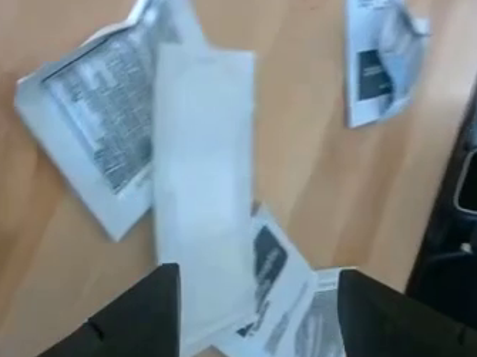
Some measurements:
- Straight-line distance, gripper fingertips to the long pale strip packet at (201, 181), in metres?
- Approx. 0.042 metres.
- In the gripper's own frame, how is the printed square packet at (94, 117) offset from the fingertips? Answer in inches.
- 1.6 inches to the left, 1.5 inches up, 0.5 inches forward.
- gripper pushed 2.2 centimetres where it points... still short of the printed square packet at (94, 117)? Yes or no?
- No.
